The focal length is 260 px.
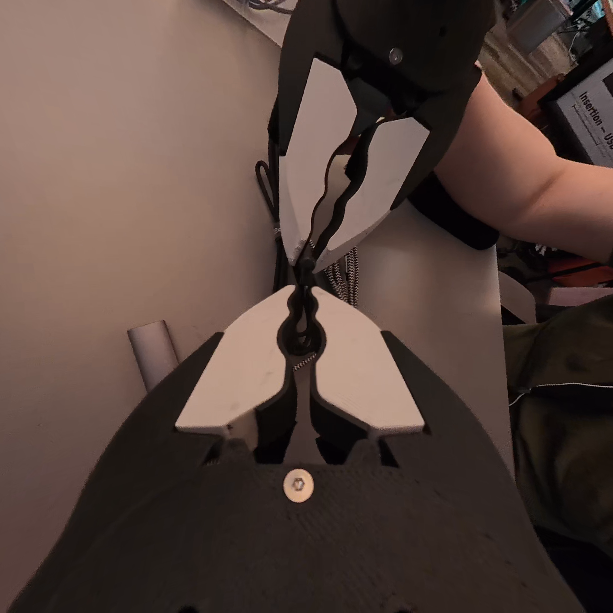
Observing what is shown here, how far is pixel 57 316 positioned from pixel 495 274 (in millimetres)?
472

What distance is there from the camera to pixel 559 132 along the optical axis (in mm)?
597

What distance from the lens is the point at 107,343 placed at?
157mm

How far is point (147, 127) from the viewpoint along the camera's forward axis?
7.82 inches

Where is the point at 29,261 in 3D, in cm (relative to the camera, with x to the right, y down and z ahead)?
(-16.2, -2.7, 15.0)

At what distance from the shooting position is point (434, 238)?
327 mm

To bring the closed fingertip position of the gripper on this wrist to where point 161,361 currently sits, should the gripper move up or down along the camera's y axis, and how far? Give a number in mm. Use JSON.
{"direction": "down", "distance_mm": 44}

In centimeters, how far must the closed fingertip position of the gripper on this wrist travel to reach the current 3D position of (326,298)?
3.2

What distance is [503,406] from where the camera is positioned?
1.012ft

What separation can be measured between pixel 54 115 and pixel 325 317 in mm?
232

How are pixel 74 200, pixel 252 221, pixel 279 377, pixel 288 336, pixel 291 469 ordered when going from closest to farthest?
pixel 291 469
pixel 279 377
pixel 288 336
pixel 74 200
pixel 252 221

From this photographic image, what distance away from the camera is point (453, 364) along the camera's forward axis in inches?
11.35

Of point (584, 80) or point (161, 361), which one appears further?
point (584, 80)

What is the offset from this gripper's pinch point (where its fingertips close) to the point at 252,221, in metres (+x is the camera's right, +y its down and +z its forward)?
(-0.046, -0.064, 0.076)

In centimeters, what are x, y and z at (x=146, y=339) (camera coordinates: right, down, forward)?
(-10.0, 2.1, 16.0)

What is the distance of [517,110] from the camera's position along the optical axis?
255.7cm

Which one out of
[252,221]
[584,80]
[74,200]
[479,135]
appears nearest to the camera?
[74,200]

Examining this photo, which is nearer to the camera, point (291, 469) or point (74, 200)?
point (291, 469)

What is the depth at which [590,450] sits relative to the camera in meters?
0.307

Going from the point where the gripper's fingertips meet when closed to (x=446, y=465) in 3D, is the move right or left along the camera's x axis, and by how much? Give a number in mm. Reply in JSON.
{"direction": "right", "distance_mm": 31}

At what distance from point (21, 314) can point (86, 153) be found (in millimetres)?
114

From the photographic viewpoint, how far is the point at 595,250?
1.000 ft

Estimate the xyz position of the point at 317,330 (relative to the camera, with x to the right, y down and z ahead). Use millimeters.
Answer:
(4, 9, 97)

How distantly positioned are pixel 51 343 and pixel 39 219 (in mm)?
77

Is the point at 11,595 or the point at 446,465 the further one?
the point at 11,595

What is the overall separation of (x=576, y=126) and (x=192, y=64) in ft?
2.643

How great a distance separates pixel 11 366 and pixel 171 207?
13.2 cm
